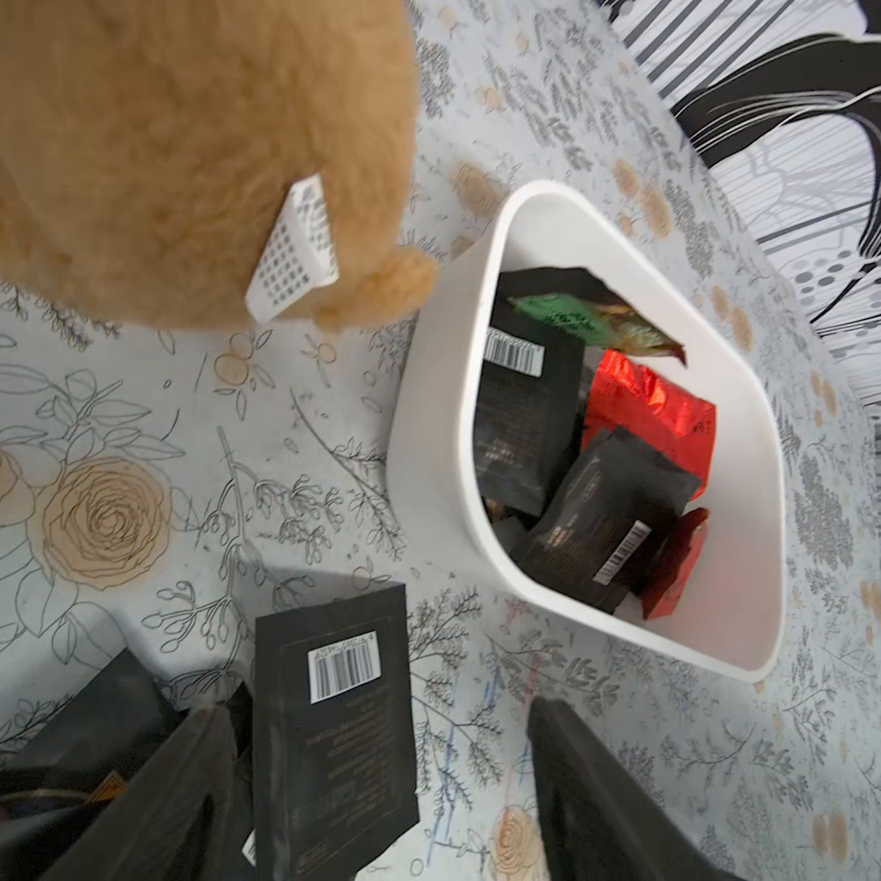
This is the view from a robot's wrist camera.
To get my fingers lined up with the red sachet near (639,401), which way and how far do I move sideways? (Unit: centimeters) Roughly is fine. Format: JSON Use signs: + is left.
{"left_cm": -14}
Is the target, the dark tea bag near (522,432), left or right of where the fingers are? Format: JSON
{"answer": "right"}
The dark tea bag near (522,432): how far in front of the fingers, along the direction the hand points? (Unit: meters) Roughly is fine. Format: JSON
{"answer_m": 0.14}
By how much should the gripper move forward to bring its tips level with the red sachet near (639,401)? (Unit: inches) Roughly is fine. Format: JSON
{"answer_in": 7}
